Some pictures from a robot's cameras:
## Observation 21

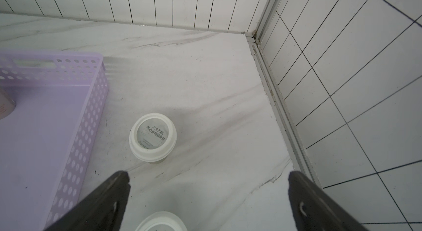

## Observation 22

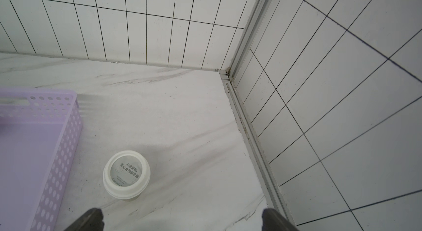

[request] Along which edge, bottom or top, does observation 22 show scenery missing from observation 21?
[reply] top
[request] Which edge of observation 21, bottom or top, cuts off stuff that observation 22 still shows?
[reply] top
